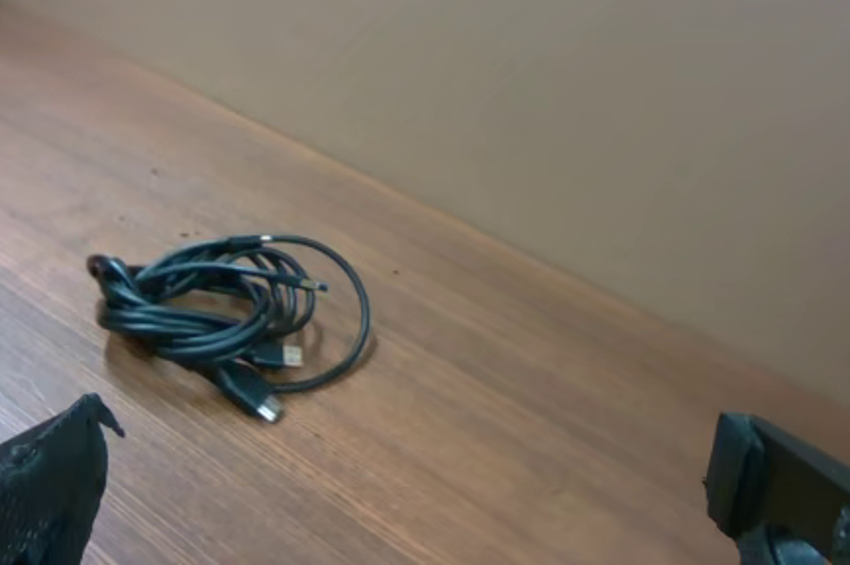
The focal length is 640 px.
[request] Tell me how far the end effector's fingertips are from the small plug near (242, 385).
[reply] It measures 27.3 cm.
